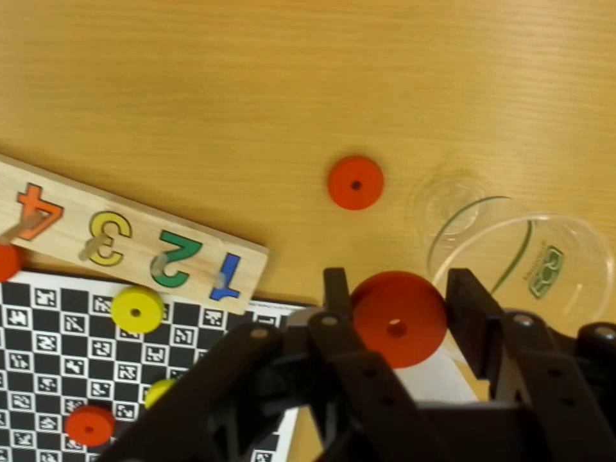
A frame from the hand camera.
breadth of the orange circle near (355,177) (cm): 3.6
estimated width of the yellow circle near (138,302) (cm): 3.6
